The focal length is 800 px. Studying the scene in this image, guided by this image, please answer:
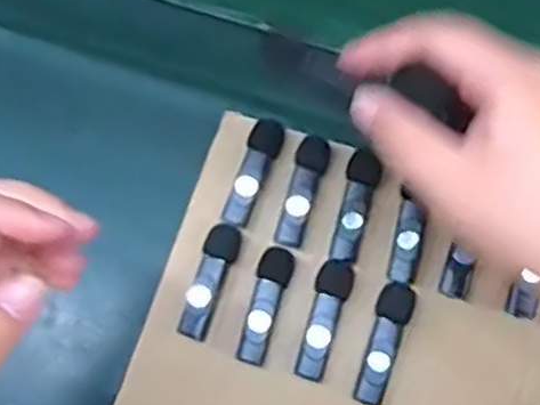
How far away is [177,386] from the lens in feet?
1.483

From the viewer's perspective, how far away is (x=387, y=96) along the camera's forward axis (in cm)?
31.9

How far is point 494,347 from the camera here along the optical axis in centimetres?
45.3

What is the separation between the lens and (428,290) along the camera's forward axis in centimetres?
44.0

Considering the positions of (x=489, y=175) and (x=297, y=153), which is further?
(x=297, y=153)

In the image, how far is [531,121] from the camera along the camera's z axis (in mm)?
283

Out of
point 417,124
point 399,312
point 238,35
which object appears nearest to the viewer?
point 417,124

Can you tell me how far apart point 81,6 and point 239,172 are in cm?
16.2

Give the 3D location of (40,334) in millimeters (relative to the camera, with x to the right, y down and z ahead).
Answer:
(-130, 75, 455)

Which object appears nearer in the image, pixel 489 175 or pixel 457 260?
pixel 489 175

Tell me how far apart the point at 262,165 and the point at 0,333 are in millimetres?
219

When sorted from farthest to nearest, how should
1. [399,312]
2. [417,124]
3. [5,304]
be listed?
[399,312] > [417,124] > [5,304]

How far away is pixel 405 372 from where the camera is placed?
1.522 ft

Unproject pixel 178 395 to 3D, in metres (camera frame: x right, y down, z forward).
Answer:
(-0.051, 0.108, 0.452)

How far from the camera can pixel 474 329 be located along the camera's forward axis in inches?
17.99

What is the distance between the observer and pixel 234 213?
456 millimetres

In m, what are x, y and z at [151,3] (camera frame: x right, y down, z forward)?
(-0.077, -0.128, 0.513)

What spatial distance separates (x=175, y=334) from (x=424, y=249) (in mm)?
146

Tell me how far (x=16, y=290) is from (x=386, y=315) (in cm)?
22.4

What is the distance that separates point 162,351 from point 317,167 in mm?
136

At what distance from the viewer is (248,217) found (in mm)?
457

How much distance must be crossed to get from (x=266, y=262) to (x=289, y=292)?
0.067 ft

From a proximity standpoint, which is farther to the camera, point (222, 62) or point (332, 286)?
point (222, 62)
